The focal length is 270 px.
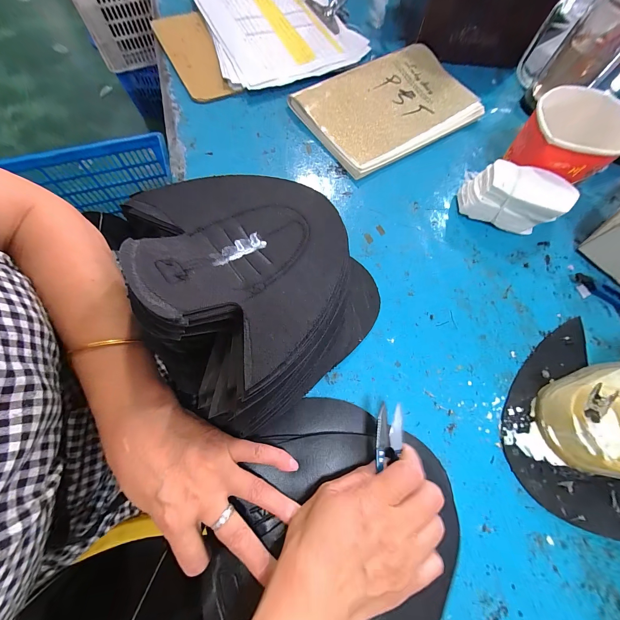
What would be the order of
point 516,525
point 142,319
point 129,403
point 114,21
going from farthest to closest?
point 114,21, point 516,525, point 129,403, point 142,319

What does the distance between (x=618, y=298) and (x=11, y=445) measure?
1.888 ft

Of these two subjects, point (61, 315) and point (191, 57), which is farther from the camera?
point (191, 57)

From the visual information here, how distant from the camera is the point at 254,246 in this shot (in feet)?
0.761

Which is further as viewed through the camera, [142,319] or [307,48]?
[307,48]

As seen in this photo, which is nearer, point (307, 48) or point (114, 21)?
point (307, 48)

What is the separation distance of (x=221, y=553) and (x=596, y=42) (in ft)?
2.357

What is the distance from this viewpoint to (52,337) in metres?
0.207

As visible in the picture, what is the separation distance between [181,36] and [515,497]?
78.7 centimetres

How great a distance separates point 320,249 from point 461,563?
0.966ft

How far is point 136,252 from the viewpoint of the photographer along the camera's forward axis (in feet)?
0.650

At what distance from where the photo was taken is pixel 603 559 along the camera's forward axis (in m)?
0.236

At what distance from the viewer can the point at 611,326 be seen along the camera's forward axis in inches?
12.38

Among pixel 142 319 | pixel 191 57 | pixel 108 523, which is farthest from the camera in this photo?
pixel 191 57

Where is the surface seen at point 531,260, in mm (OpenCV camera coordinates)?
(279, -63, 341)

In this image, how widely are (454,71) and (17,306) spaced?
2.213 ft

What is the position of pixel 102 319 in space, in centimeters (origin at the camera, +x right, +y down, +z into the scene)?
(-17.3, 0.8, 22.6)

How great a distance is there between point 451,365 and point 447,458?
9.1 centimetres

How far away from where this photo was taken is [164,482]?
0.194m

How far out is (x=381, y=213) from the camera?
351 mm

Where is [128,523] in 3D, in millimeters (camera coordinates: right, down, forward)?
(-219, 258, 327)

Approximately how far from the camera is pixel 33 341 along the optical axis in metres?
0.185

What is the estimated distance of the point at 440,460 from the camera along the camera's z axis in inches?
10.14
